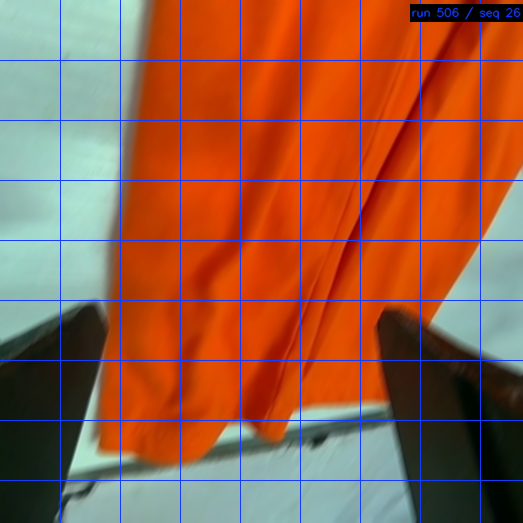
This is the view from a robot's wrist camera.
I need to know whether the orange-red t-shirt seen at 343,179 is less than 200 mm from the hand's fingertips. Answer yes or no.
Yes
